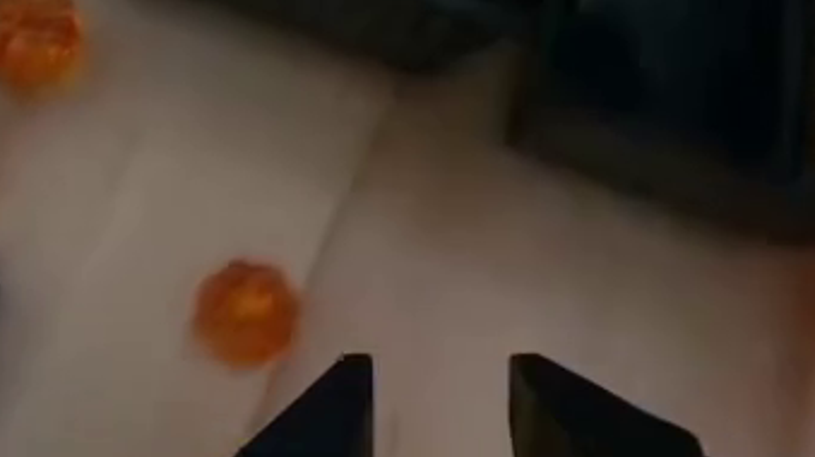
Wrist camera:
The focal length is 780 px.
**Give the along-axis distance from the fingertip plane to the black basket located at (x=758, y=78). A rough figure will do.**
14 centimetres

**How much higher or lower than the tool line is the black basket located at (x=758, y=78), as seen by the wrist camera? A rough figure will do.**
3 centimetres up

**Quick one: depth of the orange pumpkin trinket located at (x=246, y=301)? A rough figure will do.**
17 centimetres

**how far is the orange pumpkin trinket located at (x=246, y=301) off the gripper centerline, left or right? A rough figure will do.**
4 centimetres to the left

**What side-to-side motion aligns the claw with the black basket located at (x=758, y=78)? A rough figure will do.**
10 centimetres to the right

